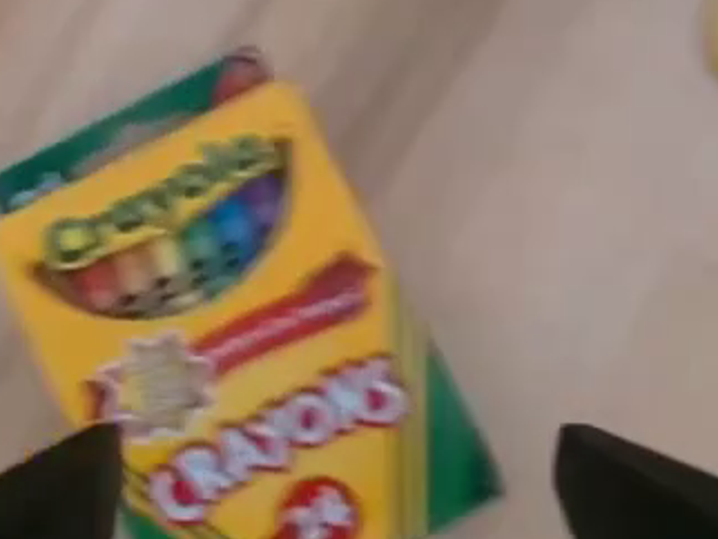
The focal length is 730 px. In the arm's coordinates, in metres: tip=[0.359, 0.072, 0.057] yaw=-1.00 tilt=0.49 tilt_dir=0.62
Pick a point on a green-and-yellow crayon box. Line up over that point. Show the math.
Green-and-yellow crayon box: at (221, 330)
Going straight down, the gripper lands at: (338, 457)
Offset right in the image ~ -0.022 m
Offset up in the image ~ 0.023 m
Image right, in the arm's axes = (cos(yaw), sin(yaw)) = (cos(-1.00), sin(-1.00)) = (0.540, -0.841)
Image up, in the arm's axes = (-sin(yaw), cos(yaw)) = (0.841, 0.540)
Move = offset right * image right + offset up * image up = -0.022 * (0.540, -0.841) + 0.023 * (0.841, 0.540) = (0.007, 0.031) m
New position = tip + move = (0.359, 0.072) + (0.007, 0.031) = (0.366, 0.103) m
Distance to move = sqrt(0.007**2 + 0.031**2) = 0.032 m
Lined up before the move (within 0.02 m)? 0.032 >= 0.02, so no
